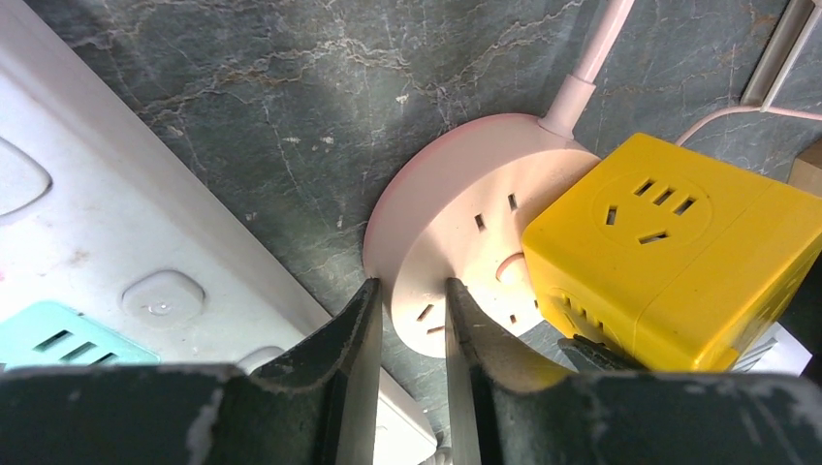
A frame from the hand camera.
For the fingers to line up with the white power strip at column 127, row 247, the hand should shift 6.1 cm to the left.
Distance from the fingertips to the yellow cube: 8.1 cm.
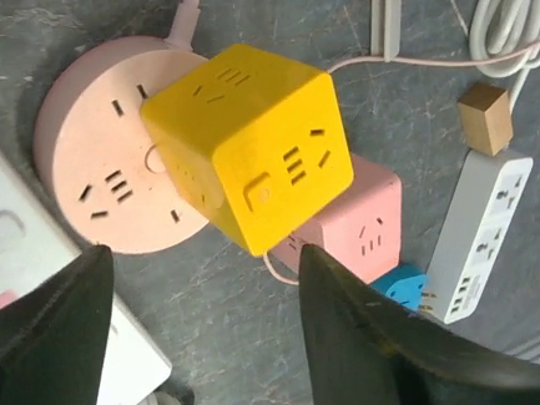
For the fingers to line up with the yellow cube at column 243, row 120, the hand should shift 1.4 cm to the right.
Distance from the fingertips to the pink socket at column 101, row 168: 10.2 cm.
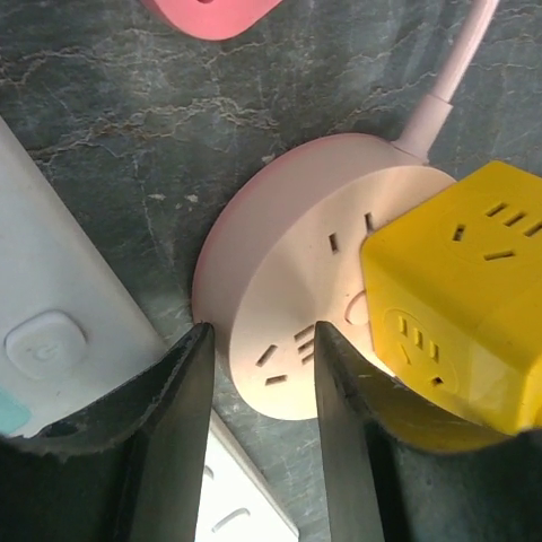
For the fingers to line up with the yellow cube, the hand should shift 6.5 cm to the right.
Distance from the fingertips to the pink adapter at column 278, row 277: 2.2 cm.
